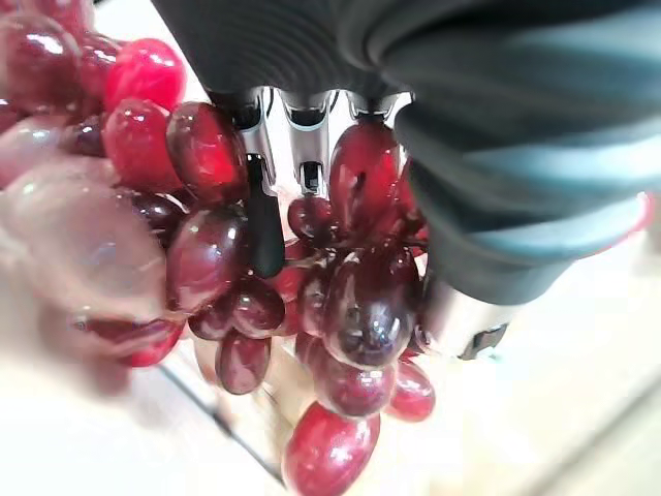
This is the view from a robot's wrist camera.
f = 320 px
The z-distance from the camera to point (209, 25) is 6 cm.
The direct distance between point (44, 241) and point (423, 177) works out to 12 cm.
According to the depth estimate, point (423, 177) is 7 cm from the camera.
